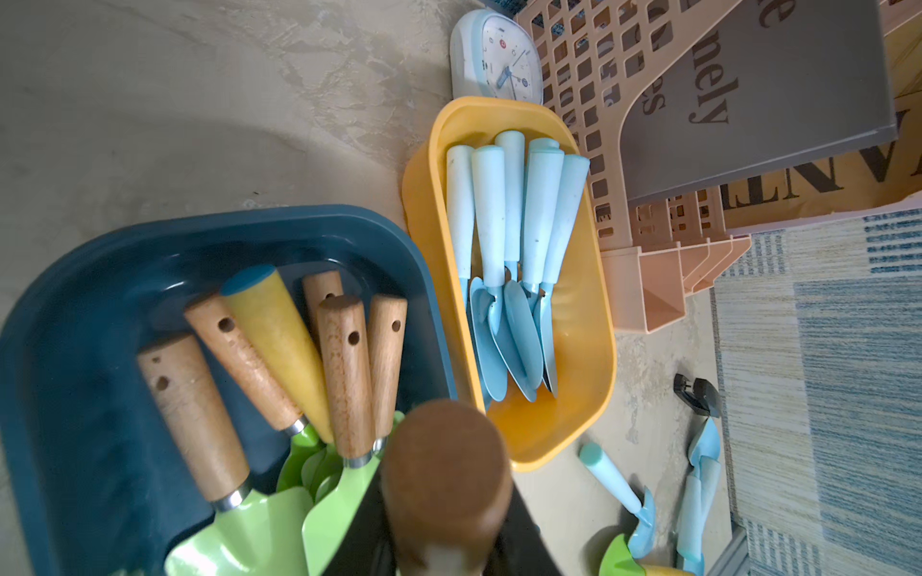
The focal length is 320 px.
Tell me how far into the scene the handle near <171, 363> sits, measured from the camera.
14.5cm
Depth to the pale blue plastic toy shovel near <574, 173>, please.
26.1cm
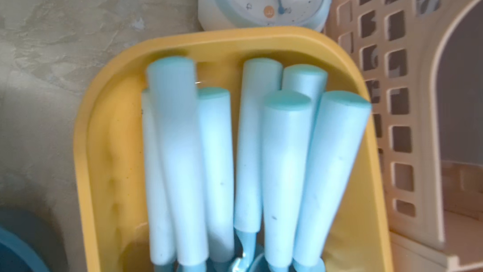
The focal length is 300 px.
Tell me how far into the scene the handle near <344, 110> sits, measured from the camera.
14.9cm
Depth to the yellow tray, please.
19.6cm
